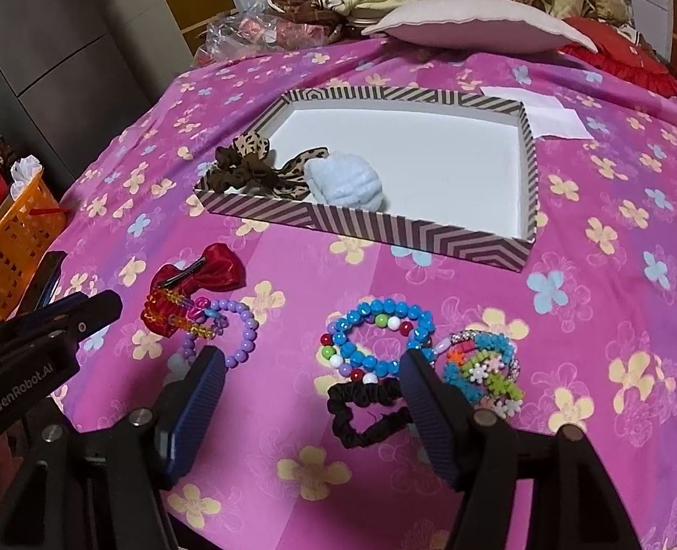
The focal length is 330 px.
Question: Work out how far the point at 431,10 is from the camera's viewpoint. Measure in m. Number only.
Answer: 0.400

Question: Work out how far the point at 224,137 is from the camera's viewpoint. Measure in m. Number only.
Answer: 0.442

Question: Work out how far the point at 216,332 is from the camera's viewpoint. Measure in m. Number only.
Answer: 0.248

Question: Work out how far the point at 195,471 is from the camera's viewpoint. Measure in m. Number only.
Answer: 0.185

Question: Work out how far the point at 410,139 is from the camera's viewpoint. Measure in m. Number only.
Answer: 0.344

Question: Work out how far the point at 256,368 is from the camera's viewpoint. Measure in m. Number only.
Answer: 0.227

